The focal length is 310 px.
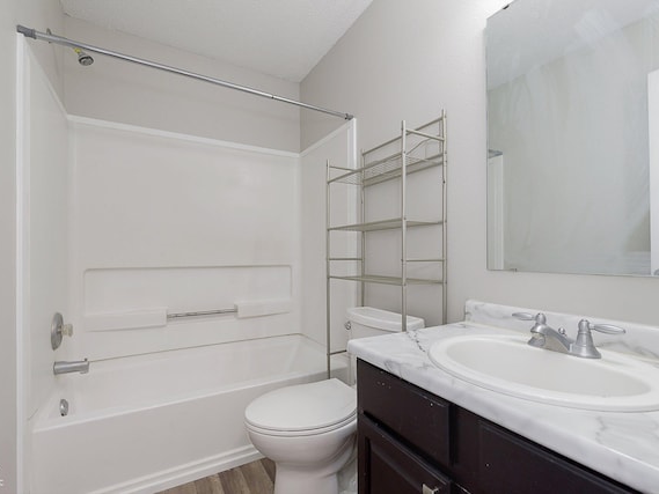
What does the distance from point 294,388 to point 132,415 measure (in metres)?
0.73

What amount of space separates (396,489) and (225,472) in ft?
3.80

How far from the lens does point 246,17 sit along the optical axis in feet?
6.27

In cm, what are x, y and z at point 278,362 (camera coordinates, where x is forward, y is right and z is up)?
(239, -39, -88)

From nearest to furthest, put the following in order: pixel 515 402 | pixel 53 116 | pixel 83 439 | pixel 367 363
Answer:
pixel 515 402
pixel 367 363
pixel 83 439
pixel 53 116

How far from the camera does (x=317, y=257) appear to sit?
2.31 metres

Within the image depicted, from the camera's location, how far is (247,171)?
2412 mm

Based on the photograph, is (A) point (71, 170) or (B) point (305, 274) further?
(B) point (305, 274)

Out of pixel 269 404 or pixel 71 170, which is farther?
pixel 71 170

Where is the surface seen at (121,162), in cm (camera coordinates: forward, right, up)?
(201, -134, 54)

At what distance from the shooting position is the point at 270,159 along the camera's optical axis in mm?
2502

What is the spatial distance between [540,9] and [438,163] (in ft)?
1.90

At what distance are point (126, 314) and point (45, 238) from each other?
725mm

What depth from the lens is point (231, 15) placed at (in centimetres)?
189

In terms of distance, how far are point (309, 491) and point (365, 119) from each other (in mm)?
1858

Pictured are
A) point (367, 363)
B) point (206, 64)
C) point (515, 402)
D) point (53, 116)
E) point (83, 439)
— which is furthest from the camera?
point (206, 64)

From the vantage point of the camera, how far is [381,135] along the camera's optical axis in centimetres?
173

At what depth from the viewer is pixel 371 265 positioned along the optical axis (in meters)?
1.81

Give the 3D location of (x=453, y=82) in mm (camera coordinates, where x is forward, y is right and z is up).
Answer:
(1319, 517, 686)

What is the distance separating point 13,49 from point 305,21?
4.75 feet

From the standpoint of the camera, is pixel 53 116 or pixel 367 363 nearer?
pixel 367 363

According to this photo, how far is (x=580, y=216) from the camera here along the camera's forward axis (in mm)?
941

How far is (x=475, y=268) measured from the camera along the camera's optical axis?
1235mm
